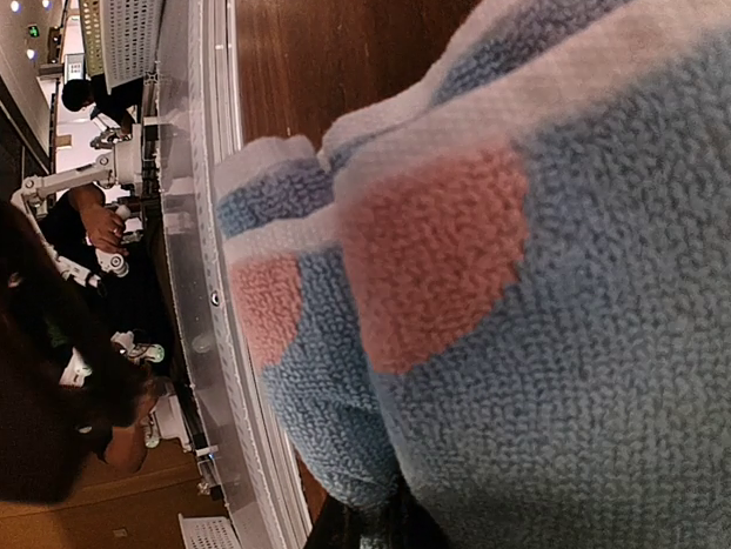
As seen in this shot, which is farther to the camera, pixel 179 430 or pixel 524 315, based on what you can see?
pixel 179 430

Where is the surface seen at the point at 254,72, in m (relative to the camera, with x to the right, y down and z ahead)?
(-0.048, -0.087, 0.153)

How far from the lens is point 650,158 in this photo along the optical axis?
38mm

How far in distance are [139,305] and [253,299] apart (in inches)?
37.26

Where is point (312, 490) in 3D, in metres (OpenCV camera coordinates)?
(-0.026, 0.106, 0.175)

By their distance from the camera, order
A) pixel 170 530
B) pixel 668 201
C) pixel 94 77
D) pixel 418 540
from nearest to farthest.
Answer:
pixel 668 201
pixel 418 540
pixel 94 77
pixel 170 530

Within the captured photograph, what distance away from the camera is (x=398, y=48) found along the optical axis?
75mm

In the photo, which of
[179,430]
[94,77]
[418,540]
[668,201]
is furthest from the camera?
[179,430]

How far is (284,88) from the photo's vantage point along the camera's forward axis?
5.02 inches

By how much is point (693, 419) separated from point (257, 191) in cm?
8.4

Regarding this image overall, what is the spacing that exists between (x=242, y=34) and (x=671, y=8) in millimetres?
184

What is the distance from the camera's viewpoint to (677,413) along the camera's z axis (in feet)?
0.13

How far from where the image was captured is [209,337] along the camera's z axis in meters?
0.33

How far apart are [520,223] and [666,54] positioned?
0.03 metres

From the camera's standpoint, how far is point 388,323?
0.06 metres

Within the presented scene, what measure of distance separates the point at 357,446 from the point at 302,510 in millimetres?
159

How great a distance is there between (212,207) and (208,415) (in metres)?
0.37

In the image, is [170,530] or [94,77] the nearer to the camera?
[94,77]

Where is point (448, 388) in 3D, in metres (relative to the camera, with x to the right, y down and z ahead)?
(0.013, 0.018, 0.060)

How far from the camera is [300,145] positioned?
0.270 ft

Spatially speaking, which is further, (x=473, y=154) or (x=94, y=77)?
(x=94, y=77)

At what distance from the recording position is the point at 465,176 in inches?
2.06

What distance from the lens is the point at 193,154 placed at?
0.901 feet
